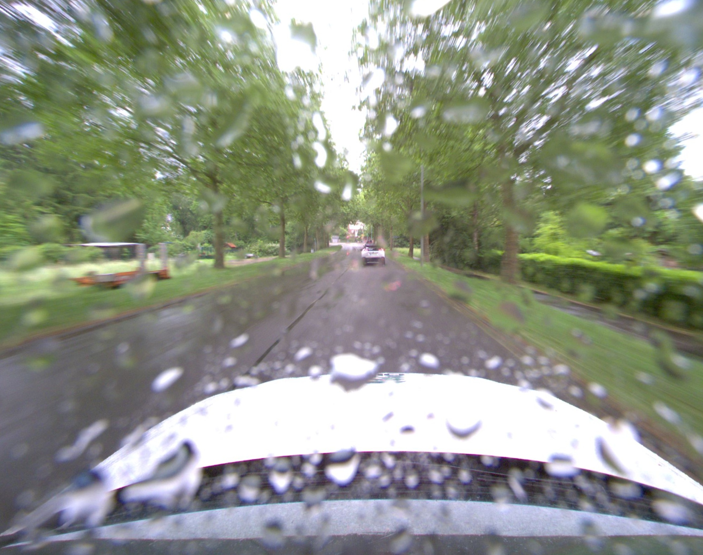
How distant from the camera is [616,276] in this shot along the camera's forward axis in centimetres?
1409

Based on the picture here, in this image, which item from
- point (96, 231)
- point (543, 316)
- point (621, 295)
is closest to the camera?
point (543, 316)

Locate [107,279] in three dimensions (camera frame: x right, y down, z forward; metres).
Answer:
(-12.80, 0.00, 18.92)

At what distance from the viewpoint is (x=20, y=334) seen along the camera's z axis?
233 inches

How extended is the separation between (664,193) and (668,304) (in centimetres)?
2632

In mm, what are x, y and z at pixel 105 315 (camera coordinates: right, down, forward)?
(-5091, 738, 7556)

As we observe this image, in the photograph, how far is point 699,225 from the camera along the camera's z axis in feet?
51.2

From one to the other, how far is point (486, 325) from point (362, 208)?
63175 millimetres

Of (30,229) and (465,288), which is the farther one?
(30,229)

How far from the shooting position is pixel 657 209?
2973 centimetres

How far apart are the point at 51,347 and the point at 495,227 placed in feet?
122

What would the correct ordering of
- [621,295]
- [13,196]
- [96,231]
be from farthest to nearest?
1. [96,231]
2. [13,196]
3. [621,295]

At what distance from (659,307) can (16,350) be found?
17.8m

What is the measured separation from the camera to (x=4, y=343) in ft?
18.2

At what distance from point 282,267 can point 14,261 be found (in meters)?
21.8

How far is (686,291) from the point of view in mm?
10646

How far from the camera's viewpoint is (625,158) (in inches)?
505

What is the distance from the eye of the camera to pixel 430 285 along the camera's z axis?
1218 centimetres

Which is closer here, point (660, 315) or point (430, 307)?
point (430, 307)

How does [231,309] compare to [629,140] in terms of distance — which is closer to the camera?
[231,309]

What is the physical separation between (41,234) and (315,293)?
44.5 meters

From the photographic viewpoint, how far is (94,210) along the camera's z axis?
43.4 metres

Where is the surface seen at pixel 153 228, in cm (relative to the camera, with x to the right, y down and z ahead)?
(-2555, -644, 4556)
